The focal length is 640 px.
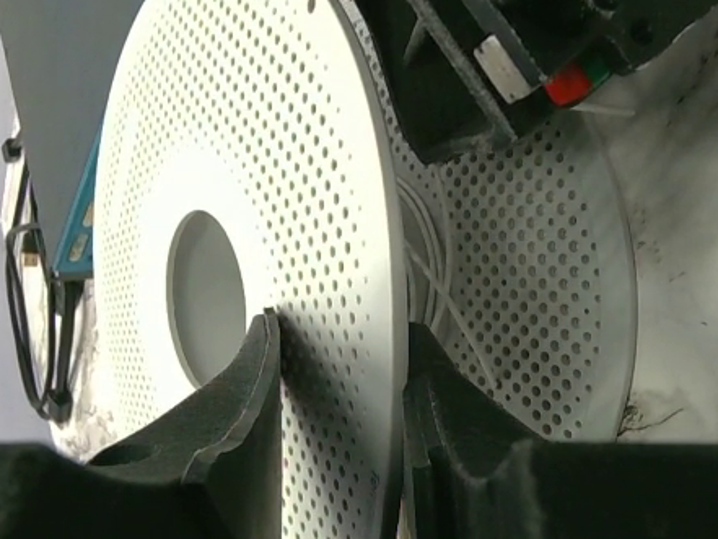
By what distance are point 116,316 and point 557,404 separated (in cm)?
16.6

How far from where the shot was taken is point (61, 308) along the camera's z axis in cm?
54.2

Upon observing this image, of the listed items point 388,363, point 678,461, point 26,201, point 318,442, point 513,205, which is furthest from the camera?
point 26,201

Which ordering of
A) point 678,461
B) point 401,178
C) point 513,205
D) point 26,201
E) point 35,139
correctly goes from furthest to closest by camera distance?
point 26,201 → point 35,139 → point 401,178 → point 513,205 → point 678,461

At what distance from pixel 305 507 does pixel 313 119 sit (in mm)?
85

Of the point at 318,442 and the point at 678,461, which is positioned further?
the point at 318,442

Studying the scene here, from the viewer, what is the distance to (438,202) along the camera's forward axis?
19.8 cm

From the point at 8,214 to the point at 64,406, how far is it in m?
0.289

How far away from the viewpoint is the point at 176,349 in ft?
0.680

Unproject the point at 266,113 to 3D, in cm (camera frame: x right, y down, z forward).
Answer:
(-2.1, -3.6, 14.7)

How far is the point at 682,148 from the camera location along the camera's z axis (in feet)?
0.452

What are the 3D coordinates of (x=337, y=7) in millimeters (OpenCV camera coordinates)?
(-4, -51, 124)

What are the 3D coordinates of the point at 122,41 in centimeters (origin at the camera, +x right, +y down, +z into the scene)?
(-10.4, -10.0, 28.2)

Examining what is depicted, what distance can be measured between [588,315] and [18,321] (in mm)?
671

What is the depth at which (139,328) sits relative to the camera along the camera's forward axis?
0.230 metres

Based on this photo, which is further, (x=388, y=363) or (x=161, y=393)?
(x=161, y=393)

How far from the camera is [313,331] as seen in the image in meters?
0.137

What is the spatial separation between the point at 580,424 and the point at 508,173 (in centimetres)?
7.1

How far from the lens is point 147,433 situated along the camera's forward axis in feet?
0.276

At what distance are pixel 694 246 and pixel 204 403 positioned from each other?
0.358 feet

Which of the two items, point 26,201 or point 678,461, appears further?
point 26,201

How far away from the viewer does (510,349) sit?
0.180 metres

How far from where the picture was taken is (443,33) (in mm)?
95
